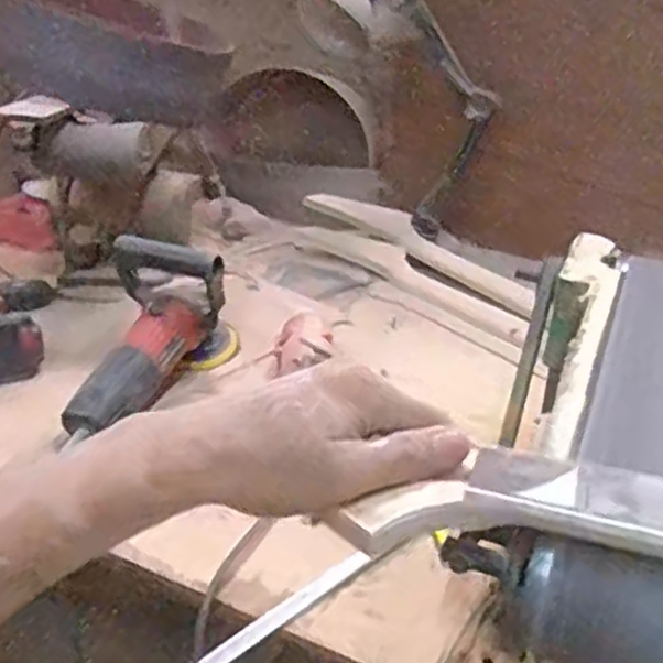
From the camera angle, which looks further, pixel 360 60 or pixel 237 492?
pixel 360 60

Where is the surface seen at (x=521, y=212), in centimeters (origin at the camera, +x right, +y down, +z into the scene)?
(32.2, -20.2, 133.5)

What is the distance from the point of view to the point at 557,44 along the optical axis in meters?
1.187

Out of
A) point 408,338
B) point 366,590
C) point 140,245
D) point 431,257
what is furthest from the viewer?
point 431,257

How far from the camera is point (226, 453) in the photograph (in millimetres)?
346

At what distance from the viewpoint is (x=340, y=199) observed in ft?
4.423

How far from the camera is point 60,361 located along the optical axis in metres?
0.941

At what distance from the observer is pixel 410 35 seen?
119.7 cm

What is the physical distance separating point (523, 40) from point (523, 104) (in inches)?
3.82

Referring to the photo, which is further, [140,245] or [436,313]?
[436,313]

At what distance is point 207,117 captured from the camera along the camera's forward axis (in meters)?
1.454

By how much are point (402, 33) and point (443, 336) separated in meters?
0.474

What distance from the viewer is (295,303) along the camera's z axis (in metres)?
1.139

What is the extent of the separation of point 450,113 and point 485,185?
0.444 ft

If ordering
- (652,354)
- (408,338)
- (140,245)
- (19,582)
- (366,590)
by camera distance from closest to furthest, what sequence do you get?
1. (19,582)
2. (652,354)
3. (366,590)
4. (140,245)
5. (408,338)

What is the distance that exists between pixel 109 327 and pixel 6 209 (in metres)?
0.352

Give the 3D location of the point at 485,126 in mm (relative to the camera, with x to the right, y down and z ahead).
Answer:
(243, -324, 1250)

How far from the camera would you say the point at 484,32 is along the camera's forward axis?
119.1 cm

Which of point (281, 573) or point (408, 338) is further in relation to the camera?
point (408, 338)

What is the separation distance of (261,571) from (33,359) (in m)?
0.411

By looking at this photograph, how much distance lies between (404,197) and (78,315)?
57.8 centimetres

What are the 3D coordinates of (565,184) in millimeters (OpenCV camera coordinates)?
(388, -244, 1304)

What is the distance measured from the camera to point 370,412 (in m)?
0.359
